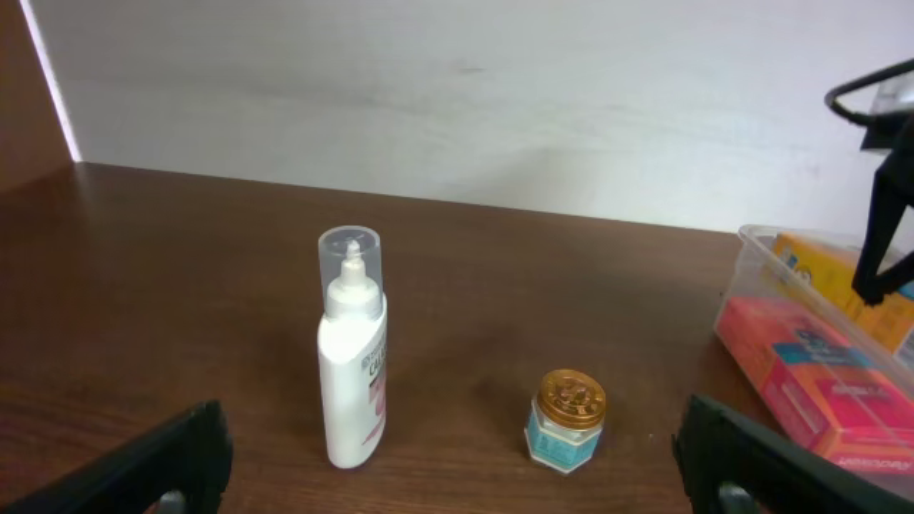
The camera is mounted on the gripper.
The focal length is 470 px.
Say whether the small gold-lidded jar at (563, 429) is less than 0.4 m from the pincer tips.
yes
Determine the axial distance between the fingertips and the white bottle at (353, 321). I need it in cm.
Looks like 11.8 cm.
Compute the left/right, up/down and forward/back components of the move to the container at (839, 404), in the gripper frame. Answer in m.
Measured from the fingertips in the tool frame, the container at (839, 404) lies 0.241 m right, 0.139 m down and 0.150 m forward.
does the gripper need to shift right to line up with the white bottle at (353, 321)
no
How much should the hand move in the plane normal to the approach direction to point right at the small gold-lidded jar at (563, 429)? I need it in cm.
Move 6.0 cm right and 13.1 cm down.
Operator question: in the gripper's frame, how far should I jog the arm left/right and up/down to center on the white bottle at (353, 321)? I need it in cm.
The gripper should go 5.1 cm left and 5.5 cm down.
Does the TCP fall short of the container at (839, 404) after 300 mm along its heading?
no
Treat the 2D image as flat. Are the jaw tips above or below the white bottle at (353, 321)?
The jaw tips appear below the white bottle at (353, 321) in the 2D image.
